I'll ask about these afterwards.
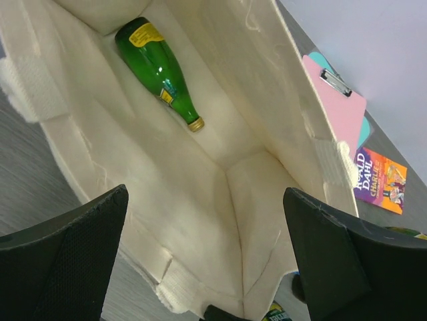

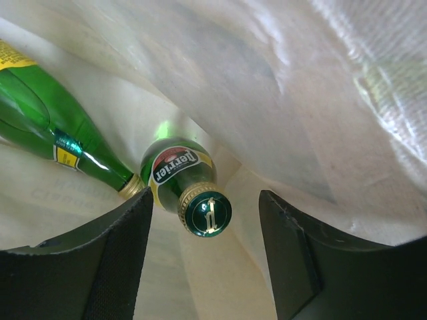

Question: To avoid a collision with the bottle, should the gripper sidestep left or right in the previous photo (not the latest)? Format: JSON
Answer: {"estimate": "right"}

